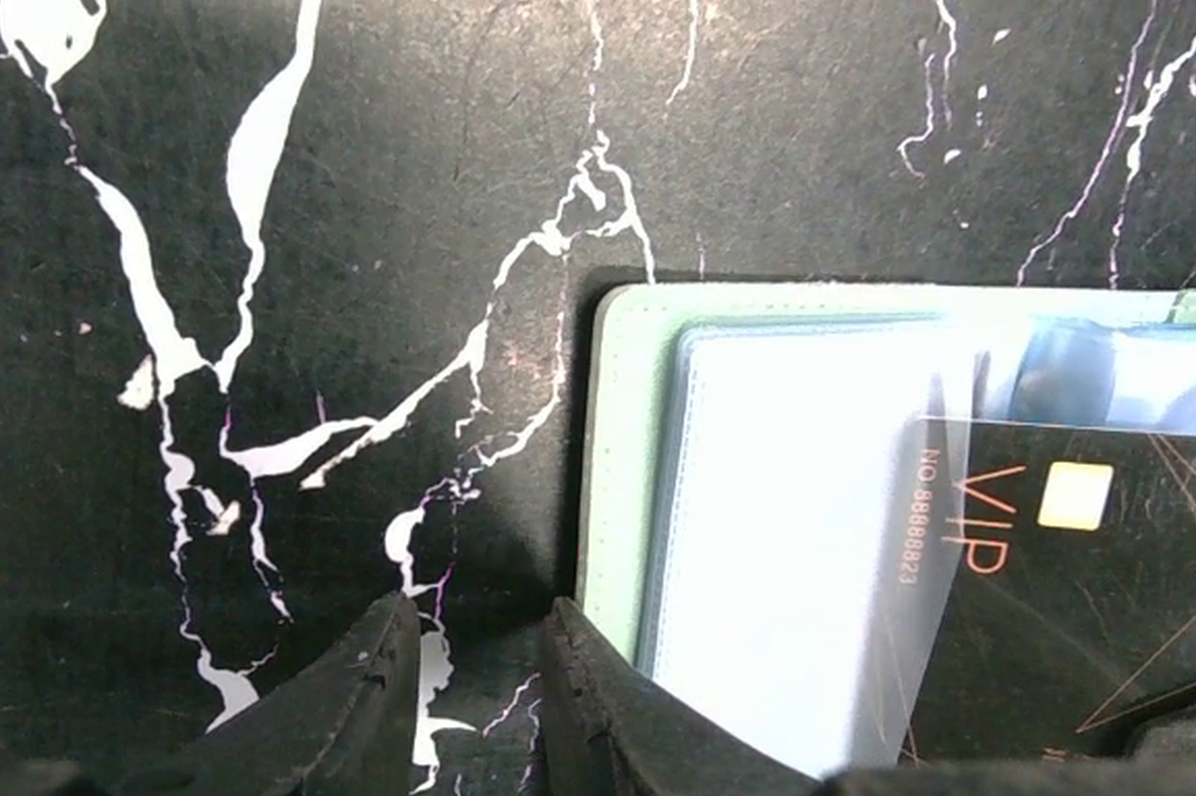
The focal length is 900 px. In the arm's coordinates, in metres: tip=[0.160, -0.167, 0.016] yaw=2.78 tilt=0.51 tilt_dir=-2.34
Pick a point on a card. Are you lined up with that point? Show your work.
Card: at (1101, 531)
Spot straight below the gripper: (471, 602)
Error right in the picture: about 0.107 m
Error up in the picture: about 0.012 m
Picture right, in the arm's axes = (cos(yaw), sin(yaw)) = (cos(2.78), sin(2.78)) = (-0.935, 0.354)
Picture up, in the arm's axes = (-sin(yaw), cos(yaw)) = (-0.354, -0.935)
Move = error right * picture right + error up * picture up = 0.107 * (-0.935, 0.354) + 0.012 * (-0.354, -0.935) = (-0.104, 0.027) m
New position = tip + move = (0.160, -0.167) + (-0.104, 0.027) = (0.056, -0.140) m
Length of the move = sqrt((-0.104)^2 + 0.027^2) = 0.107 m
Lined up (within 0.02 m)? 0.107 >= 0.02, so no
